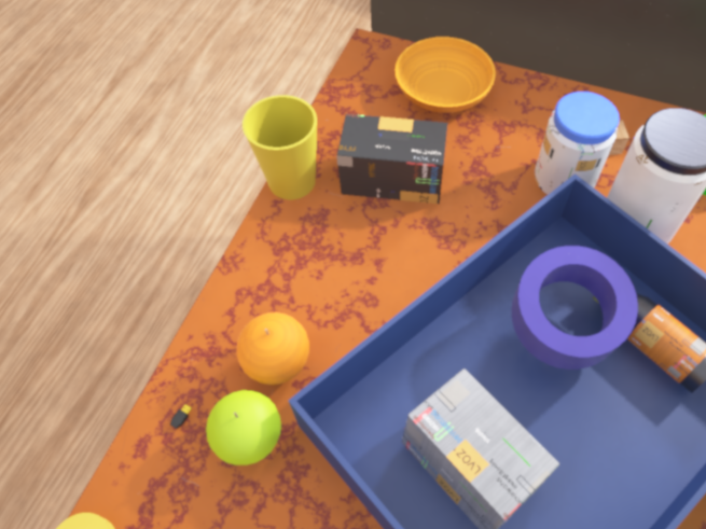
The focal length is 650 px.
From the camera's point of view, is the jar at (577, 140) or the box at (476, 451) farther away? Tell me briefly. I'd go with the jar.
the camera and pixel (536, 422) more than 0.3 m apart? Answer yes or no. Yes
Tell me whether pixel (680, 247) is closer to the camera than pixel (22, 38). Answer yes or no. Yes
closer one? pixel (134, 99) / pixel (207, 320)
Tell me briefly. pixel (207, 320)
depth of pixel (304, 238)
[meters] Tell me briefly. Looks like 0.774 m.
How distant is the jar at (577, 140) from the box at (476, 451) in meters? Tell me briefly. ~0.357 m
